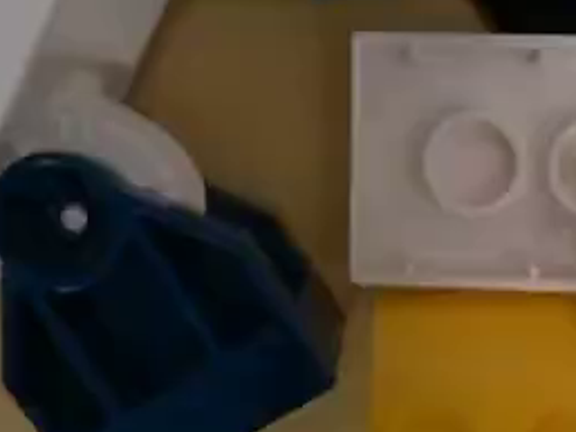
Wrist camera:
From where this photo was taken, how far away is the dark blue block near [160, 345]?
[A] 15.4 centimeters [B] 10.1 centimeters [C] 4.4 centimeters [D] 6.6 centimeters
B
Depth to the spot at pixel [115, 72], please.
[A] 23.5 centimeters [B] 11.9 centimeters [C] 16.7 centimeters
B
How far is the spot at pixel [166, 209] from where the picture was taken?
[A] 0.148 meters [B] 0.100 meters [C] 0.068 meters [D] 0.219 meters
B
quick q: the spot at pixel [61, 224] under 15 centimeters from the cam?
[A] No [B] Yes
B
